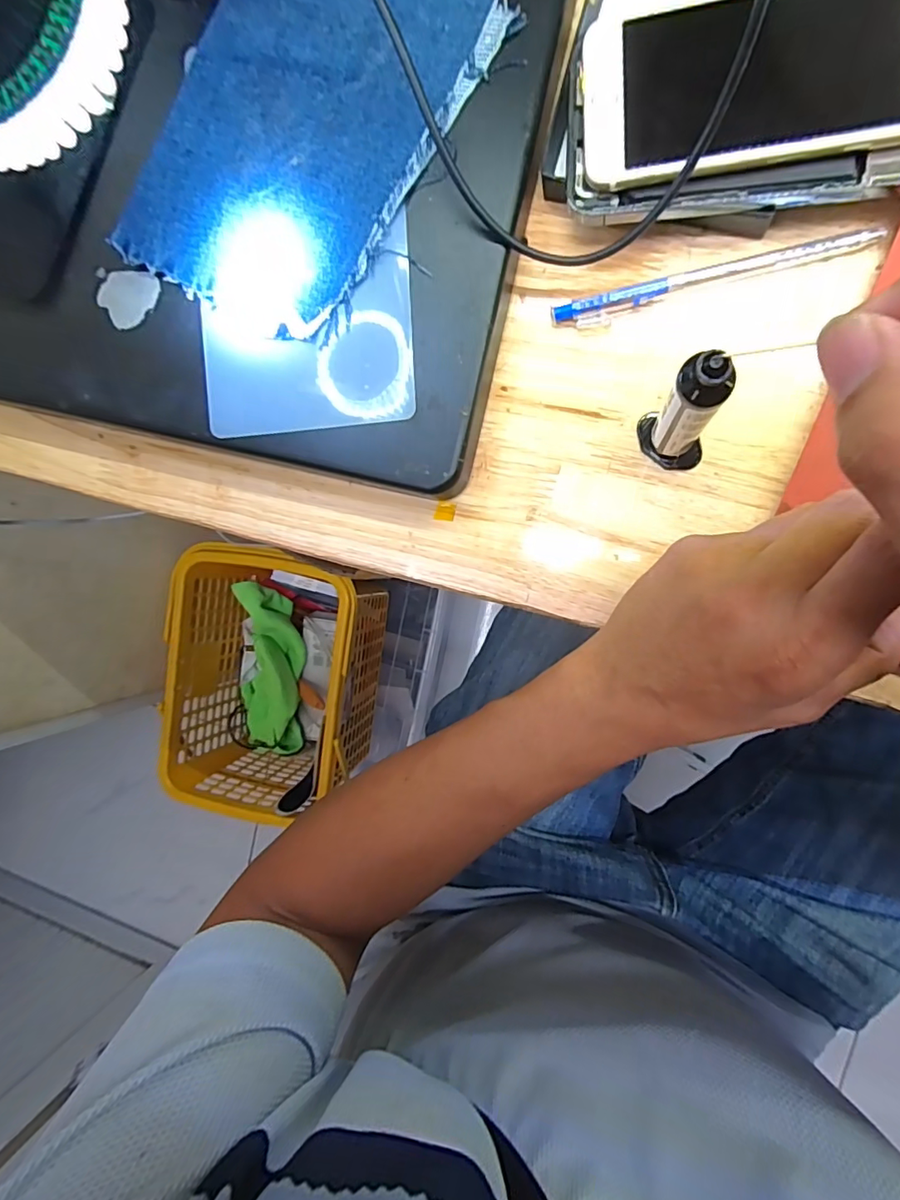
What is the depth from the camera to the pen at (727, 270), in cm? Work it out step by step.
Opposite edges: (550, 321), (888, 231)
Actual size across the line of sight: about 15.6 cm
Size in pixels = sqrt((888 - 550)^2 + (321 - 231)^2) = 350 px
Focal length: about 520 px
Distance from the camera = focal length * actual size / size in pixels = 520 * 15.6 / 350 = 23.2 cm
